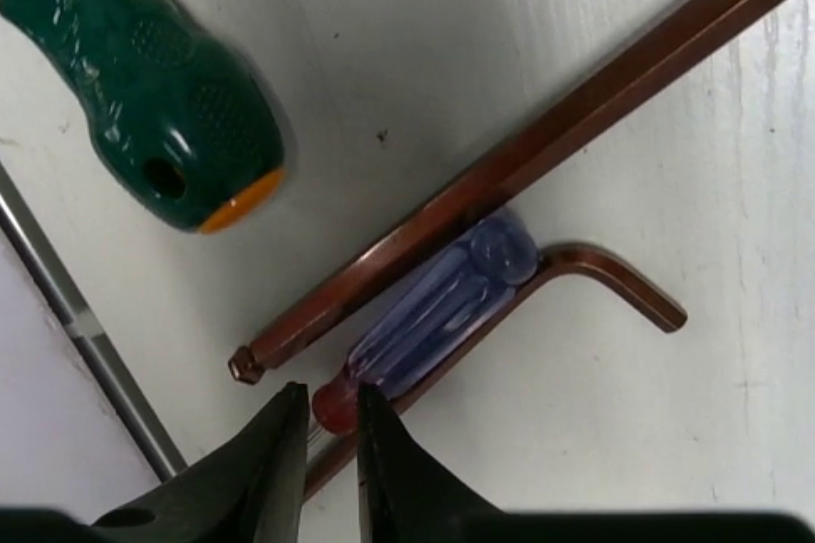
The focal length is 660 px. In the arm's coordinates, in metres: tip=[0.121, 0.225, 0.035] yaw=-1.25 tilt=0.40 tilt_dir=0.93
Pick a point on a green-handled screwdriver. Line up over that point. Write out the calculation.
Green-handled screwdriver: at (143, 74)
Going straight down, the gripper lands at: (351, 355)
Offset right in the image ≈ -0.033 m
Offset up in the image ≈ 0.068 m
Image right, in the arm's axes = (cos(yaw), sin(yaw)) = (cos(-1.25), sin(-1.25)) = (0.315, -0.949)
Image up, in the arm's axes = (-sin(yaw), cos(yaw)) = (0.949, 0.315)
Move = offset right × image right + offset up × image up = -0.033 × (0.315, -0.949) + 0.068 × (0.949, 0.315) = (0.054, 0.053) m
Target = tip + move = (0.121, 0.225) + (0.054, 0.053) = (0.175, 0.278) m
Length of the move = √(0.054² + 0.053²) = 0.076 m
Lined up before the move (within 0.02 m)? 0.076 ≥ 0.02, so no
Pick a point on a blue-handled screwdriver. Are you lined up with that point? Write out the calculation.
Blue-handled screwdriver: at (436, 315)
Going straight down, the gripper lands at: (351, 355)
Offset right in the image ≈ 0.021 m
Offset up in the image ≈ 0.016 m
Image right, in the arm's axes = (cos(yaw), sin(yaw)) = (cos(-1.25), sin(-1.25)) = (0.315, -0.949)
Image up, in the arm's axes = (-sin(yaw), cos(yaw)) = (0.949, 0.315)
Move = offset right × image right + offset up × image up = 0.021 × (0.315, -0.949) + 0.016 × (0.949, 0.315) = (0.022, -0.015) m
Target = tip + move = (0.121, 0.225) + (0.022, -0.015) = (0.143, 0.210) m
Length of the move = √(0.022² + (-0.015)²) = 0.027 m
Lined up (within 0.02 m)? 0.027 ≥ 0.02, so no
